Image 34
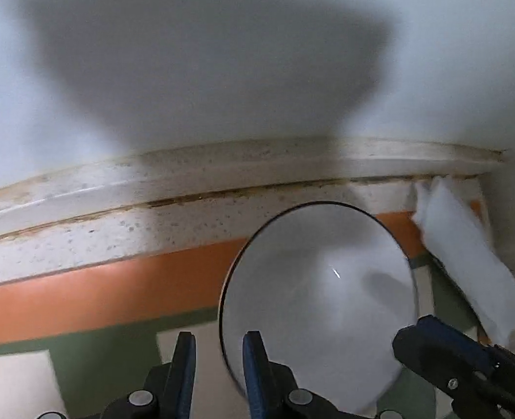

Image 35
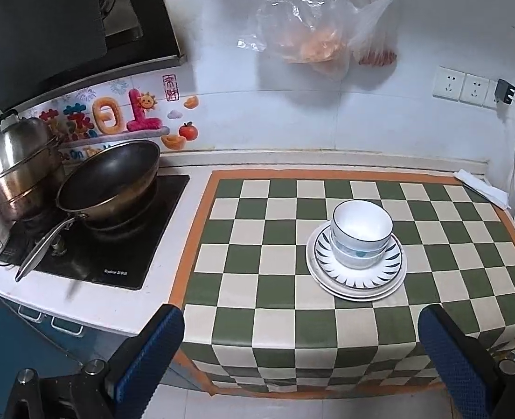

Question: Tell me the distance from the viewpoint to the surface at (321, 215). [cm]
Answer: 69.0 centimeters

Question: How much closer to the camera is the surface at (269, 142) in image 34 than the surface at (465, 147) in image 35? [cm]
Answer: 52.6 centimeters

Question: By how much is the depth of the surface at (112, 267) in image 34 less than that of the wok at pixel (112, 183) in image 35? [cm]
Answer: 58.7 centimeters

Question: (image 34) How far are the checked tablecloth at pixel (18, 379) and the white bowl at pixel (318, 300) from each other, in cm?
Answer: 22.3 centimeters

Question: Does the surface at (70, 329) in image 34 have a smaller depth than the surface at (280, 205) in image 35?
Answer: yes

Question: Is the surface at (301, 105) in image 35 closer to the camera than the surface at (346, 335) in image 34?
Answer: no

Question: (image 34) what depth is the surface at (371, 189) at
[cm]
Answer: 25.9 centimeters

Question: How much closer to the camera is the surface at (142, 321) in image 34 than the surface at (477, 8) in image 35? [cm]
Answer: 25.0 centimeters

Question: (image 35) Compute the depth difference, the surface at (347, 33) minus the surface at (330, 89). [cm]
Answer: -20.2 centimeters

